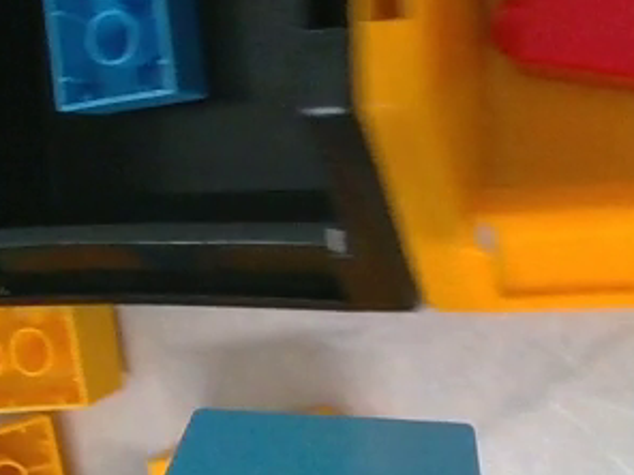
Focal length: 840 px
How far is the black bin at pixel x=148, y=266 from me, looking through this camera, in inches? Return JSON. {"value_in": 7.5}
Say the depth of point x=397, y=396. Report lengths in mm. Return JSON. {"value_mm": 215}
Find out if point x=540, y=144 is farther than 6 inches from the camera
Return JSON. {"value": true}
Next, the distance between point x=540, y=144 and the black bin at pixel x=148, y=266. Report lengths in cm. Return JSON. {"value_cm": 9.4}
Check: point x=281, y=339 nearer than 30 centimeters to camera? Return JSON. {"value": true}
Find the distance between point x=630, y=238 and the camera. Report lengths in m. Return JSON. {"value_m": 0.153}
